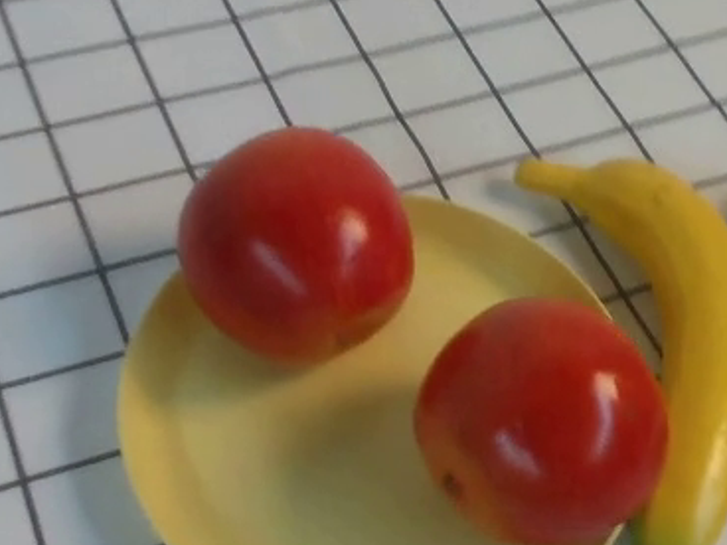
[INFO] camera-to-apples seen at (295, 239) distance: 39 centimeters.
[INFO] camera-to-point at (340, 457) distance: 44 centimeters.
[INFO] camera-to-point at (455, 376) distance: 38 centimeters.
[INFO] camera-to-point at (240, 326) distance: 41 centimeters.
[INFO] camera-to-point at (666, 295) distance: 46 centimeters.
